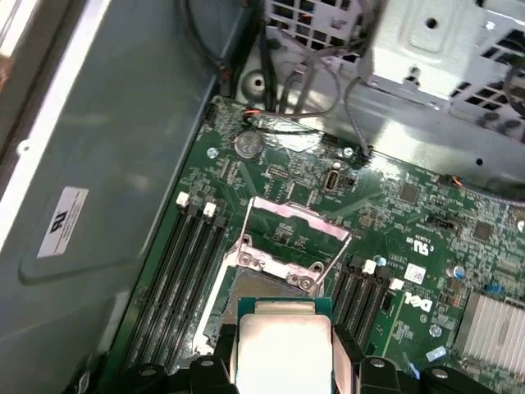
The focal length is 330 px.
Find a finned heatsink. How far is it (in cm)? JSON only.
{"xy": [492, 328], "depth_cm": 21.6}
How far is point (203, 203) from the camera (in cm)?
24.0
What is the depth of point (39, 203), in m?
0.115
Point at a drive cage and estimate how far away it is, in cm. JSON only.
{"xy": [426, 50], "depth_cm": 16.1}
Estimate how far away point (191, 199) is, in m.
0.241
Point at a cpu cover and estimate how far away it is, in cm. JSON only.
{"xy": [292, 222], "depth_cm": 23.7}
